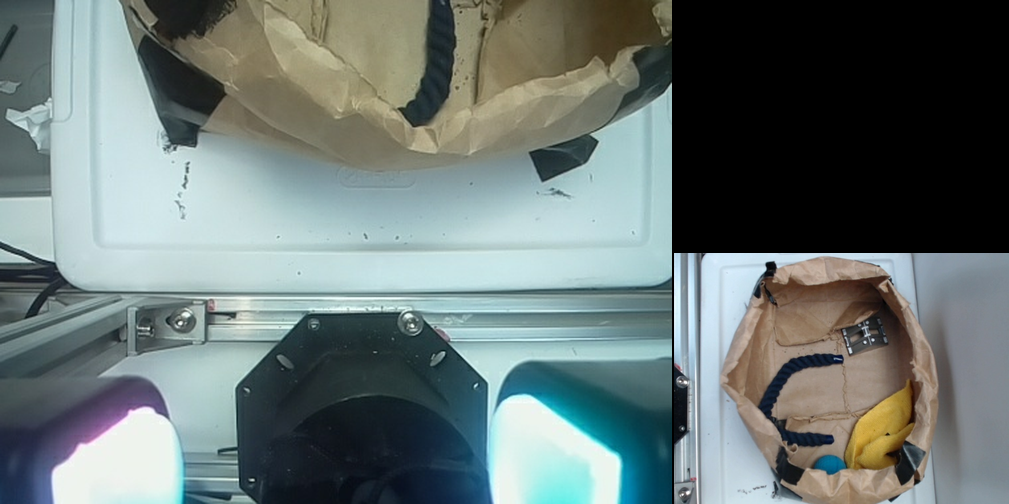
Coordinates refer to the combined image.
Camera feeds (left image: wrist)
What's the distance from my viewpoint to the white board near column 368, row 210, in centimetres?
28.6 centimetres
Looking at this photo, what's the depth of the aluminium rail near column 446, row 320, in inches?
11.2 inches
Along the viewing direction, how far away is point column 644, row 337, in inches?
11.2 inches
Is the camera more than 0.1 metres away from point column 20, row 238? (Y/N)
Y
